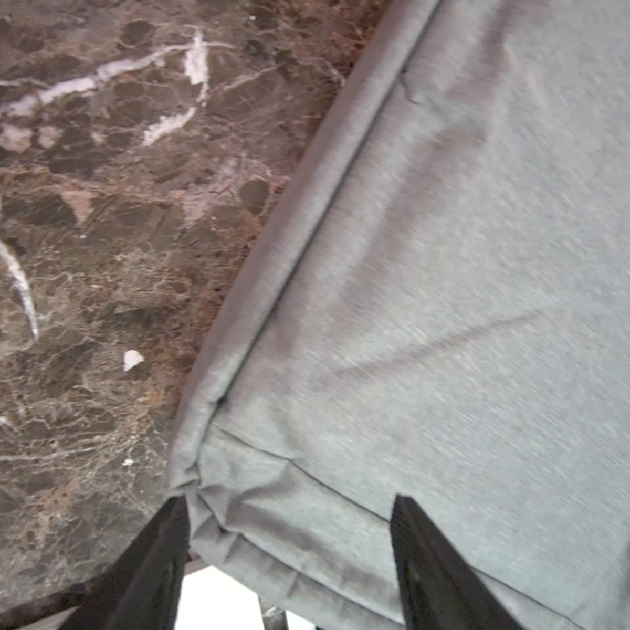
How far must I translate sideways so my jaws align with the grey fabric laptop bag located at (505,337), in cm? A rough figure will do. Digits only. Count right as positive. Answer: +10
How far does the arm still need to advance before the fingertips are even with the grey fabric laptop bag located at (505,337), in cm? A rough figure will do. Digits only. Answer: 8
